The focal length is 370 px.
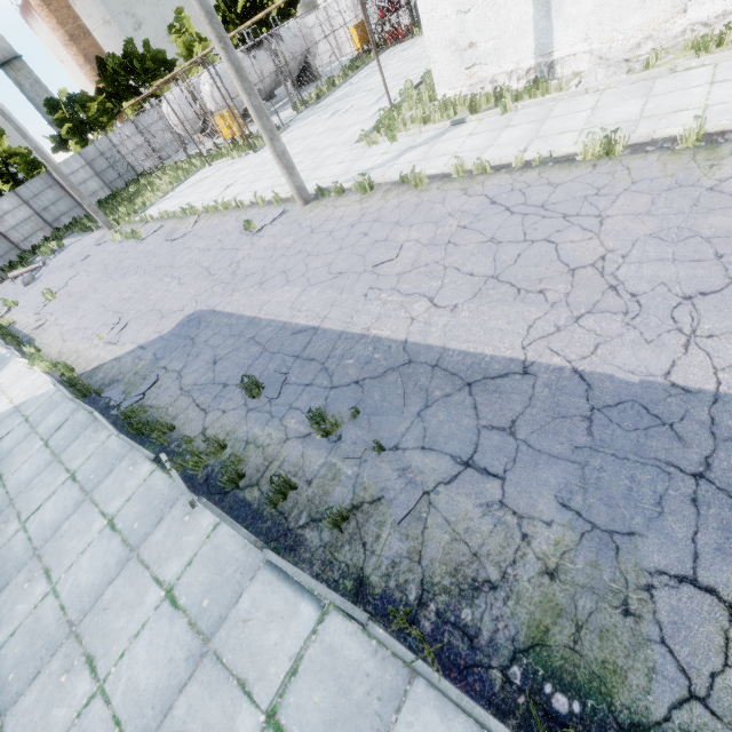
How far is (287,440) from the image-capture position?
5320mm

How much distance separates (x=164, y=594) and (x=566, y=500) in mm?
4719

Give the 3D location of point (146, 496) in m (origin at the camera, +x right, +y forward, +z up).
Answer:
(-3.41, 5.70, -2.04)

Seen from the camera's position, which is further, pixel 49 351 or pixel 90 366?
pixel 49 351

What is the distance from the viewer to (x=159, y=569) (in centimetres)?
473

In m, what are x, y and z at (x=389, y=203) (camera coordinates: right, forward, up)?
(0.60, 9.30, 4.14)

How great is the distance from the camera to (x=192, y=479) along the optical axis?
18.2 feet

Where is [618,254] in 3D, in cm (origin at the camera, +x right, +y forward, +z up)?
(359, 521, 159)

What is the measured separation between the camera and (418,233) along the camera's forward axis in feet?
25.4

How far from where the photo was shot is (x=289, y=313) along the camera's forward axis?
763cm

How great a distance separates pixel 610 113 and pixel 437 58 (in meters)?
6.46

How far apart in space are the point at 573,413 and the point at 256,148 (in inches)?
902

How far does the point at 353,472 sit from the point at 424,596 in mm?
1570

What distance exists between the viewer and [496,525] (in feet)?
11.6

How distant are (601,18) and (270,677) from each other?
48.0 feet

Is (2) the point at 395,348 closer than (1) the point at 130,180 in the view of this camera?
Yes

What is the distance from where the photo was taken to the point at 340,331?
21.5 feet

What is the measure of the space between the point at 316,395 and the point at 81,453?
522 cm

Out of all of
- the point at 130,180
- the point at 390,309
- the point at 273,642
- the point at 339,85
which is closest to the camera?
the point at 273,642

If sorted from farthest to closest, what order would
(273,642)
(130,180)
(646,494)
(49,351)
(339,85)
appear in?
(130,180), (339,85), (49,351), (273,642), (646,494)

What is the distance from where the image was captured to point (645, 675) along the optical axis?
2564 mm

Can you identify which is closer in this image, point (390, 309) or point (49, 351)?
point (390, 309)

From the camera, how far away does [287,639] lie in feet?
11.7
